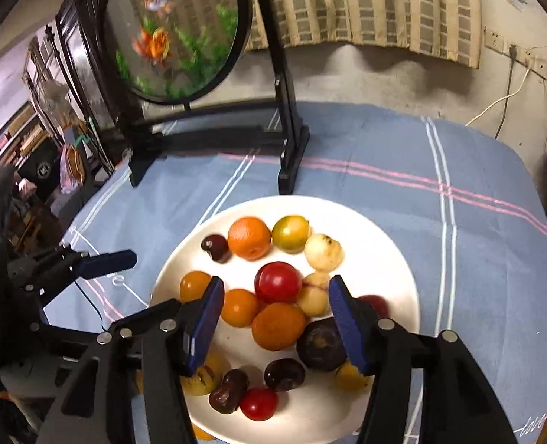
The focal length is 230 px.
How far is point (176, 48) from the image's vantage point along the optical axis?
237mm

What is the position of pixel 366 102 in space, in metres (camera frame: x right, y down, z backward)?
(0.385, -0.501, -0.800)

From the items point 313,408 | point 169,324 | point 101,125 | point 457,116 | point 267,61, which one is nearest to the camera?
point 169,324

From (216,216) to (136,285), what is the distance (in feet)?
0.498

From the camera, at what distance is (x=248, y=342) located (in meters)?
0.193

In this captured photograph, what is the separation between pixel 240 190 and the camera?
33.6 centimetres

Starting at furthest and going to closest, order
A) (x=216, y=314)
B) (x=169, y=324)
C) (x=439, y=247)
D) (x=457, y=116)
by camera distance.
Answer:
(x=457, y=116) > (x=439, y=247) > (x=216, y=314) > (x=169, y=324)

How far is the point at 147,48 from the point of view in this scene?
0.780ft

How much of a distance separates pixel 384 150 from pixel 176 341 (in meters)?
0.345

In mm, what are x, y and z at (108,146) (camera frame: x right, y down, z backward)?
(-1326, -602, -1402)

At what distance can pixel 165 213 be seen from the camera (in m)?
0.333

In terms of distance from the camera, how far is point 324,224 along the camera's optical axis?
0.239m

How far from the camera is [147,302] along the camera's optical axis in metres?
0.243

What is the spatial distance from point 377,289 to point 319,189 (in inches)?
5.99

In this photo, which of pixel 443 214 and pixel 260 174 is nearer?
pixel 443 214

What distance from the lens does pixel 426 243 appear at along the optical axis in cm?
20.5

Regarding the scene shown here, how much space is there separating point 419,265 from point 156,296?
10.81 inches

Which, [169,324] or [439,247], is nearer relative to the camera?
[169,324]

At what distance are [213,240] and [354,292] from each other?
0.507 ft

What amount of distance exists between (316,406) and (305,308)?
9.0 centimetres

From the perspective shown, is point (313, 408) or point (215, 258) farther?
point (215, 258)

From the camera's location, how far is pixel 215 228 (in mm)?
259

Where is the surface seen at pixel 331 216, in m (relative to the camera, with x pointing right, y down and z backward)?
(0.061, -0.006, -0.237)
